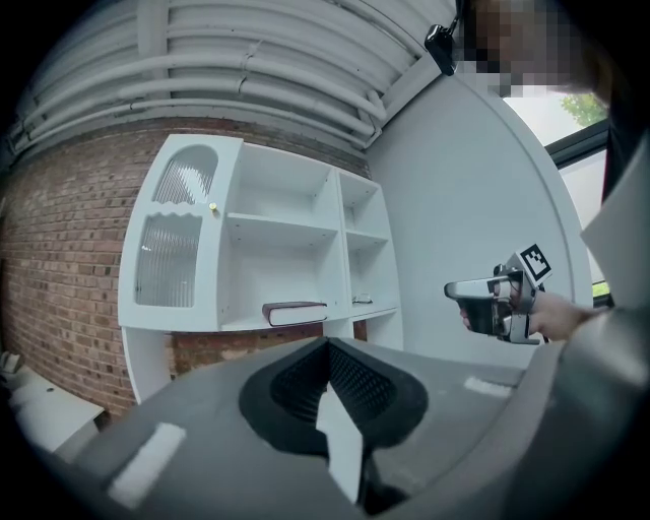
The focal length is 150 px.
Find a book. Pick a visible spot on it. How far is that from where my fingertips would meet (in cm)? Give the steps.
Where the fingertips would meet: pixel (336, 331), depth ≈ 11.0 cm
Book: pixel (285, 313), depth ≈ 36.0 cm
Ahead = object depth − fingertip depth = 36.0 − 11.0 = 25.0 cm
Right of the fingertips ≈ -10.7 cm
Down from the fingertips ≈ 7.7 cm
Total distance = √(ahead² + right² + down²) = √(25.0² + (-10.7)² + 7.7²) = 28.3 cm
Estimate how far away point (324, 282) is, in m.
0.654
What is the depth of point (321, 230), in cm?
55.1
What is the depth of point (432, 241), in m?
0.771
